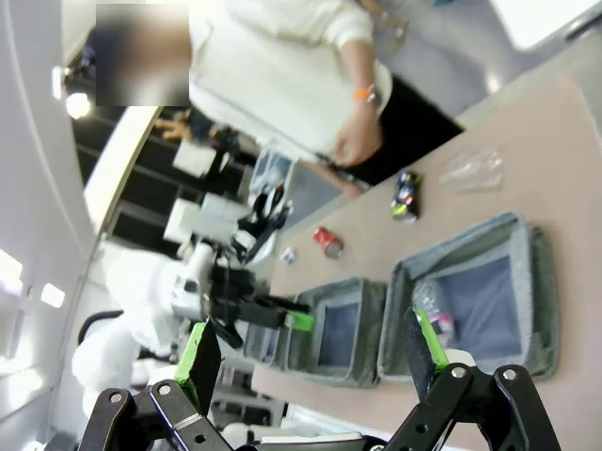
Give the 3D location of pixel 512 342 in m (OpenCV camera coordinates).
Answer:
(0.302, 0.153, 0.404)

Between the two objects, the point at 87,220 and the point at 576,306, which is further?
the point at 87,220

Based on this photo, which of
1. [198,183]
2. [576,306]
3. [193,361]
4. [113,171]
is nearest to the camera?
[193,361]

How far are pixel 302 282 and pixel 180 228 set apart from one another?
12.480 ft

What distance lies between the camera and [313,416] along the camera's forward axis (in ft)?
3.32

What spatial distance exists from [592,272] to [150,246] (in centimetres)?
600.0

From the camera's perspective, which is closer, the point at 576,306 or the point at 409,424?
the point at 409,424

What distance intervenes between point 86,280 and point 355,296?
18.426ft

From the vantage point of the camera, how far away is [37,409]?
3.10 meters

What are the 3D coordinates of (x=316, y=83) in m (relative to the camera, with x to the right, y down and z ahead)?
(0.043, -0.353, 0.753)

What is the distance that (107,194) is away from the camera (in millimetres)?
5223

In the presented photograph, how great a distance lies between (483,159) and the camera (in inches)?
22.54

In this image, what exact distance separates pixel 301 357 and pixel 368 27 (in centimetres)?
81.5

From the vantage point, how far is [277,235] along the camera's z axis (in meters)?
2.10

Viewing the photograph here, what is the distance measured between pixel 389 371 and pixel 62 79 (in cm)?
293.2

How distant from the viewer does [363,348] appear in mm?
628

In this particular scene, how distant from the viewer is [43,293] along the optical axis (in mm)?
3163

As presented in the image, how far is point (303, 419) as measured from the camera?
1059 mm

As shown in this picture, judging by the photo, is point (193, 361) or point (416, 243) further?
point (416, 243)

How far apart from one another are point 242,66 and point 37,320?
12.940 ft

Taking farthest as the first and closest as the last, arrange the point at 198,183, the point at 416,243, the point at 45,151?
the point at 198,183, the point at 45,151, the point at 416,243

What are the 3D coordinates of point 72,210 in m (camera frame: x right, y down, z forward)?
(-2.780, -0.287, 3.627)

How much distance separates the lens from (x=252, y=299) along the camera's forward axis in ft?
1.70
